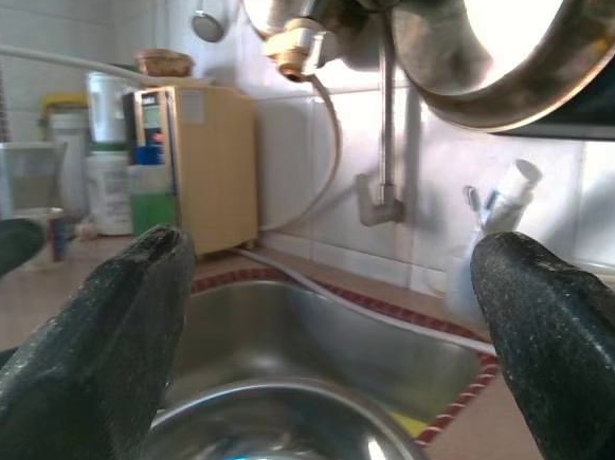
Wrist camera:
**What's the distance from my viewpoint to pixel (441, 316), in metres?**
0.507 metres

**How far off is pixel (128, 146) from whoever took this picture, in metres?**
0.788 metres

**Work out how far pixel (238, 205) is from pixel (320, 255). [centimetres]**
16.9 centimetres

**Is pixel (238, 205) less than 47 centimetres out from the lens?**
no

